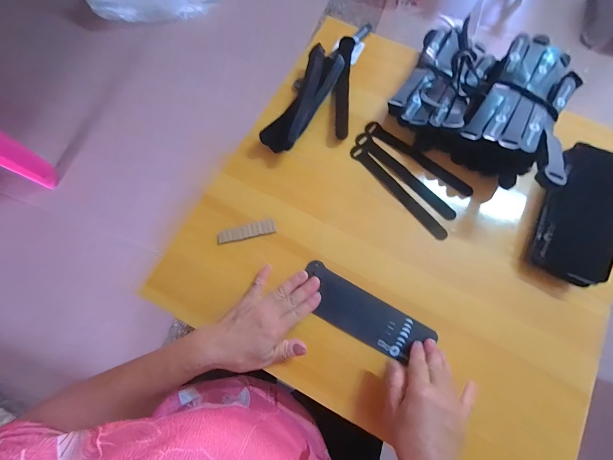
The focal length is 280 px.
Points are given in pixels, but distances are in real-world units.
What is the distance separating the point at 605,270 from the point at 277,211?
46.2cm

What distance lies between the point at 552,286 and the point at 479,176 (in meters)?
0.186

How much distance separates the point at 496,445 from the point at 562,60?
56.8cm

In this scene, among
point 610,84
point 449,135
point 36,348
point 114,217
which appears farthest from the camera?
point 114,217

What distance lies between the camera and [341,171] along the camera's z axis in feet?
1.539

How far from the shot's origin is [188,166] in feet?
5.994

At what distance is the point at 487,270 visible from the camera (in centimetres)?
44.8

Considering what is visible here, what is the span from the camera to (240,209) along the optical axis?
17.87 inches

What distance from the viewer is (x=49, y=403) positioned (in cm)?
30.1

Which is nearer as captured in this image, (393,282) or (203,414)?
(203,414)

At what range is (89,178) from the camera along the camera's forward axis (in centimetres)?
133.2

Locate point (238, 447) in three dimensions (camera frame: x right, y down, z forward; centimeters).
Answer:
(-5.9, 19.2, 24.7)

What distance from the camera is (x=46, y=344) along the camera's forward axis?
3.857 feet

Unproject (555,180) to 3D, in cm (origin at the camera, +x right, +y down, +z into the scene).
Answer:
(30.3, -6.0, 34.1)

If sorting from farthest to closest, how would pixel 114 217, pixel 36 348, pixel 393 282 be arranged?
1. pixel 114 217
2. pixel 36 348
3. pixel 393 282

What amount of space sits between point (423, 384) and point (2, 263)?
138.0cm

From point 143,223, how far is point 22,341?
0.686 metres

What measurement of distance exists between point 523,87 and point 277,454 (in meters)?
0.554

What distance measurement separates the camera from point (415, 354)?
34.8cm

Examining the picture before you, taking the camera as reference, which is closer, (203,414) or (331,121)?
(203,414)

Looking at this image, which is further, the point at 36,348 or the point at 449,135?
the point at 36,348

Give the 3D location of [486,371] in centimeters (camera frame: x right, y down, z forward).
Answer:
(27.8, 21.8, 43.2)

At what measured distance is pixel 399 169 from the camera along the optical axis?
1.531ft
